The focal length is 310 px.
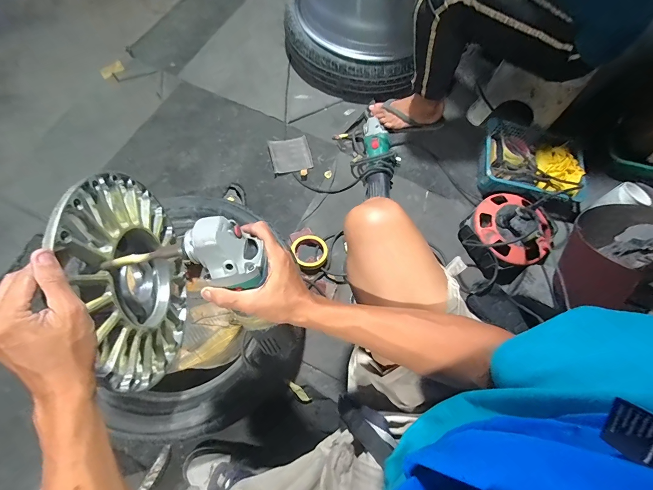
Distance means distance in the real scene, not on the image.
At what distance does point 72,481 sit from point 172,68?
118.1 cm

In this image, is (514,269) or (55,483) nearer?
(55,483)

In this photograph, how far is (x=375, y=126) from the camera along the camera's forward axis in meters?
0.89

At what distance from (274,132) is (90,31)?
807mm

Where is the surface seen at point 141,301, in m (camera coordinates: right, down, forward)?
(-0.285, 0.087, 0.474)

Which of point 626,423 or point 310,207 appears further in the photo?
point 310,207

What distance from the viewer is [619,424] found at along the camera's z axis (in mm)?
156

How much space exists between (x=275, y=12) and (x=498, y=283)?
1255mm

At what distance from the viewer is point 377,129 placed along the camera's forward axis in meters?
0.89

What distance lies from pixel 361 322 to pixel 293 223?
0.55m

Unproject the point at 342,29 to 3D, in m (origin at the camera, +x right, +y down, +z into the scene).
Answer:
(0.047, -0.641, 0.913)

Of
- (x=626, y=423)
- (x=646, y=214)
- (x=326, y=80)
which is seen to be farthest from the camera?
(x=326, y=80)

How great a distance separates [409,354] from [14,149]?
1227 millimetres

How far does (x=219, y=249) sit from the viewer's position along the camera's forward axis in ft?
1.12

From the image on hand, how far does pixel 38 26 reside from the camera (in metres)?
1.12

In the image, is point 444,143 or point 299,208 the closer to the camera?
point 299,208

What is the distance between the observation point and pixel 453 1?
1.996 feet

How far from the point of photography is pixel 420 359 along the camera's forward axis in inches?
13.87

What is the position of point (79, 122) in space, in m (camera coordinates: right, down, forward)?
(-0.758, -0.376, 0.941)

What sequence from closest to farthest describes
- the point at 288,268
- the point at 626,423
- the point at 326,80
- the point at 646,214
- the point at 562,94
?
1. the point at 626,423
2. the point at 288,268
3. the point at 646,214
4. the point at 562,94
5. the point at 326,80

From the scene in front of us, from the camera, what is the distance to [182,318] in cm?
57.4

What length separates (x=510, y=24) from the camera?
2.100ft

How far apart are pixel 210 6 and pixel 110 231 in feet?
3.93
